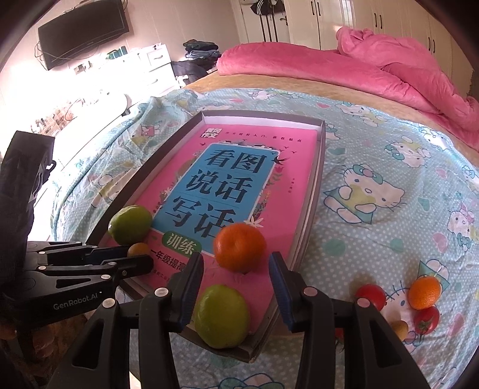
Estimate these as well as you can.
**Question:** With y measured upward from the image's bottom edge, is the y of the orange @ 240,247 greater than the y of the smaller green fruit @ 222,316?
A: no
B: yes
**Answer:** B

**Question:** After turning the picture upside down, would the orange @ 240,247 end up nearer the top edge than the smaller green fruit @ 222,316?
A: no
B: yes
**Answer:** A

